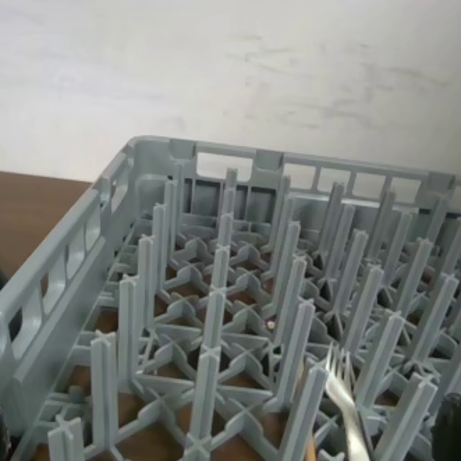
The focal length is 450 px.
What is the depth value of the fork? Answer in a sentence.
The fork lies at roughly 33.3 cm from the camera.
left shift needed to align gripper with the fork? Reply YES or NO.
NO
